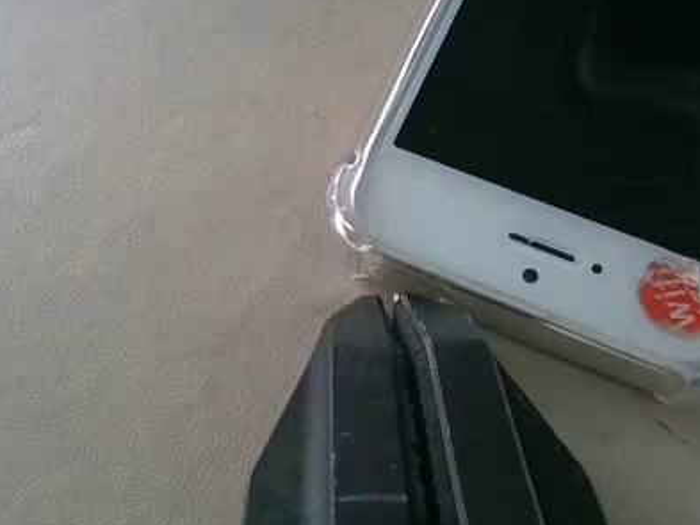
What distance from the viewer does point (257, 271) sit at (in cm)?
10.8

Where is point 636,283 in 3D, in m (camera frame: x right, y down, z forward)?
(0.039, 0.003, 0.097)

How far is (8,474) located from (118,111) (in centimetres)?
6.2

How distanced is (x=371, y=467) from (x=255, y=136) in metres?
0.071

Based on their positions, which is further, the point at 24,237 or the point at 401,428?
the point at 24,237

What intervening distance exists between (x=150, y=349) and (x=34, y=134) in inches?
1.82

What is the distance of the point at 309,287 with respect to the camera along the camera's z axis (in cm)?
10.7

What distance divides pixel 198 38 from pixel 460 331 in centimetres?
7.9

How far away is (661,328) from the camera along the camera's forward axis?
0.305ft

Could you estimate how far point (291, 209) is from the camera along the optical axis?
112mm

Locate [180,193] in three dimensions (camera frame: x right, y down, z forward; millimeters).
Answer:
(-27, -11, 113)

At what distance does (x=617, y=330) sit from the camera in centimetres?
9.4

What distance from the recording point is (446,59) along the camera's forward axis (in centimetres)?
10.9

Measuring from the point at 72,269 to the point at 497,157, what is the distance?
0.221 feet

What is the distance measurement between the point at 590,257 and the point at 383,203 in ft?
0.098

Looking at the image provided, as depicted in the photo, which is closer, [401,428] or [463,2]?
[401,428]

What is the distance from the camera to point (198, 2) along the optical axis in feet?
0.427

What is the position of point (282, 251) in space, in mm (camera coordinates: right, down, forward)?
(-11, -2, 109)

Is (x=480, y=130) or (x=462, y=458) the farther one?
(x=480, y=130)

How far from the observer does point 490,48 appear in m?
0.111

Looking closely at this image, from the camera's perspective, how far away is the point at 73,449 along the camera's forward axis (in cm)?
9.6

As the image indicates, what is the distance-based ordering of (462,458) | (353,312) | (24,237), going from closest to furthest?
(462,458) < (353,312) < (24,237)

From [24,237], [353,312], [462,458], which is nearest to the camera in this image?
[462,458]
